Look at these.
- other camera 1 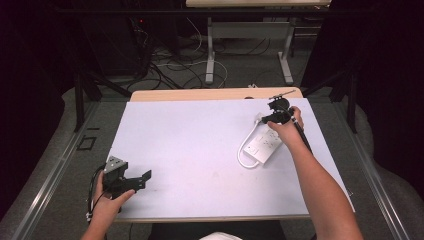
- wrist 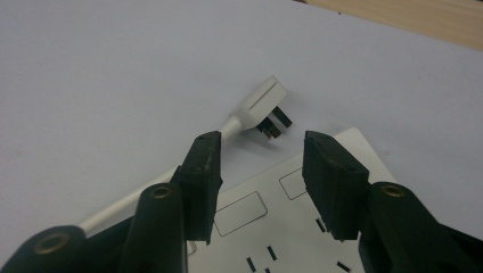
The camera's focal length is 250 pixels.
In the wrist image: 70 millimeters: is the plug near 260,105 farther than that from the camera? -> Yes
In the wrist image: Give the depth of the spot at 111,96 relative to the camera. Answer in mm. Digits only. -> 195
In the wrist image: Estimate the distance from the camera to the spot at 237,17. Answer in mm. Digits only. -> 223
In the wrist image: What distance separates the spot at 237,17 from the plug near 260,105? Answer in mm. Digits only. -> 113
